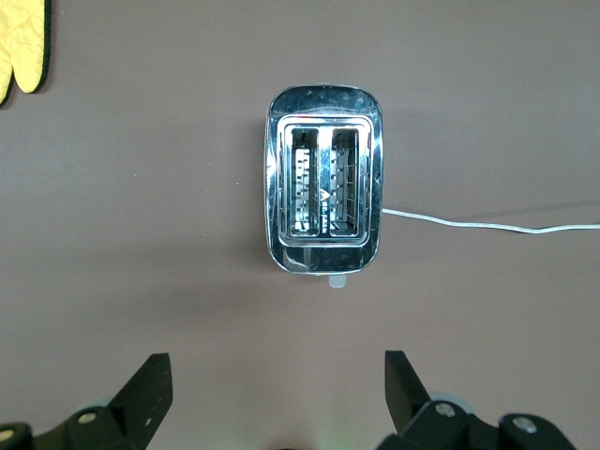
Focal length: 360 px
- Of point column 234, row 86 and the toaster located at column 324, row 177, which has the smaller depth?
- the toaster located at column 324, row 177
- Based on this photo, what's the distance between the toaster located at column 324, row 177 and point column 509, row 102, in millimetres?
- about 407 mm
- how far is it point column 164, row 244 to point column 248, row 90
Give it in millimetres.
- about 311 mm
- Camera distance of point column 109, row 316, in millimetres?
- about 668 mm
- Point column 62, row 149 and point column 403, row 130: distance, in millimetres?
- about 598 mm
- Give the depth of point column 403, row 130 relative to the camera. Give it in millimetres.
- about 641 mm
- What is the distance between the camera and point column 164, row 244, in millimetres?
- about 652 mm
